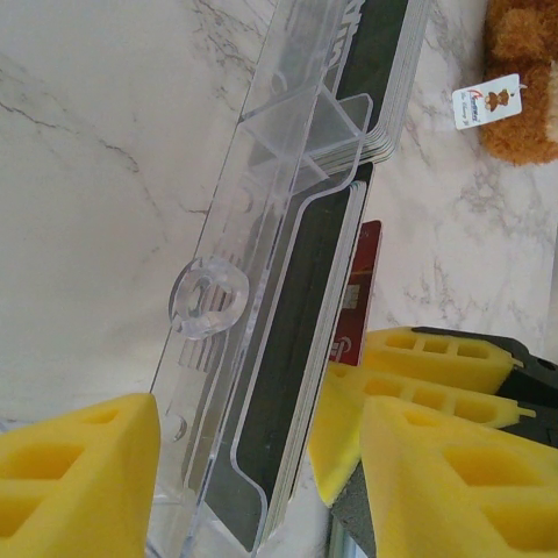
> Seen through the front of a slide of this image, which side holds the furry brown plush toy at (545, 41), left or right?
right
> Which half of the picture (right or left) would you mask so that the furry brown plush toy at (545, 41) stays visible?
left
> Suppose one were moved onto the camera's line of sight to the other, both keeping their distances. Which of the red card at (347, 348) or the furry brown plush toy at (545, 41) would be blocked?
the furry brown plush toy
